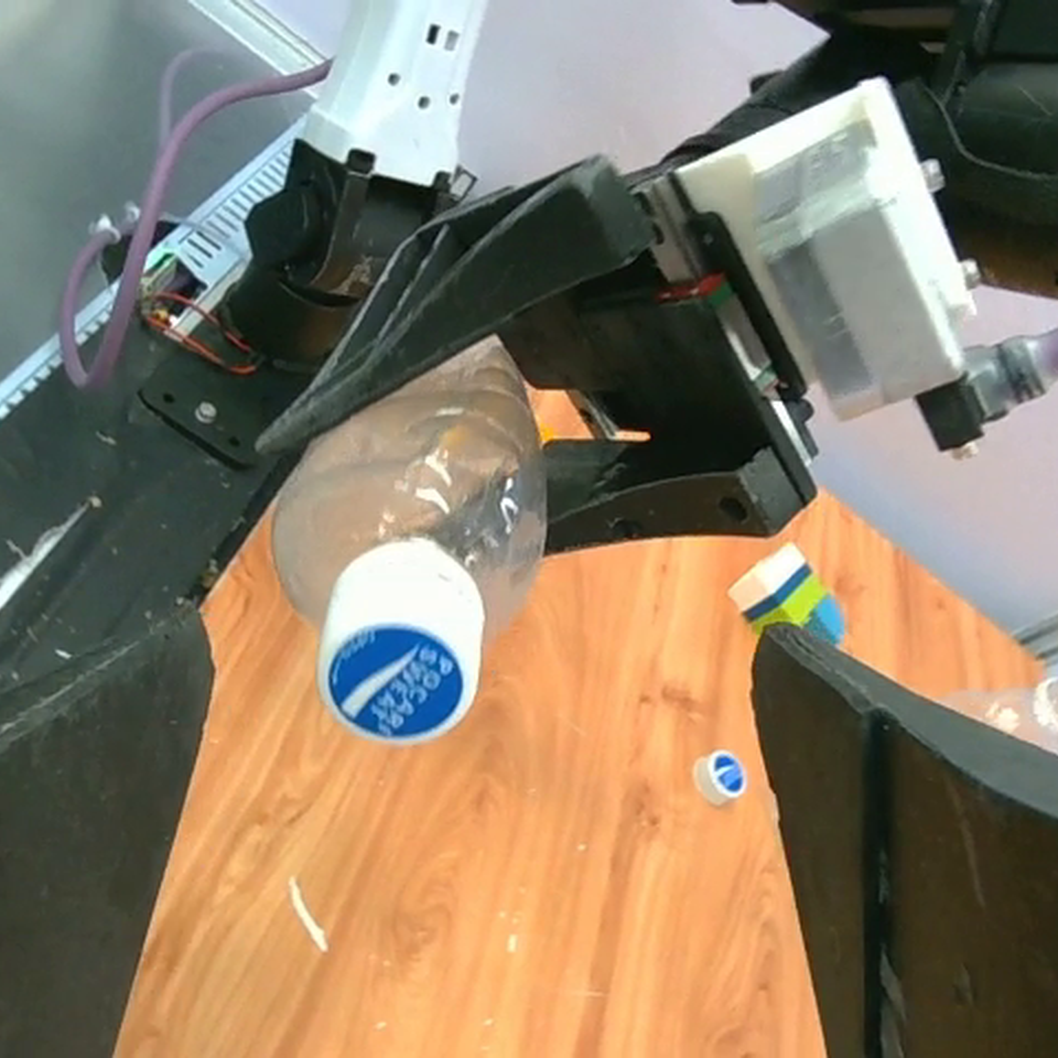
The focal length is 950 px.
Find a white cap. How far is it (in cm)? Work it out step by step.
Location: (400, 638)
Edge pixels: (389, 742), (412, 540)
Apparent size = √((412 − 389)² + (742 − 540)²) = 203 px
Real size ≈ 3.9 cm
Depth = focal length × real size / apparent size = 950 × 3.9 / 203 = 18.3 cm
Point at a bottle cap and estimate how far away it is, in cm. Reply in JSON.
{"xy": [717, 770], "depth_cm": 58.0}
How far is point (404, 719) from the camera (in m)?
0.174
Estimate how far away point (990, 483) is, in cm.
85.6
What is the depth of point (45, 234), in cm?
51.6
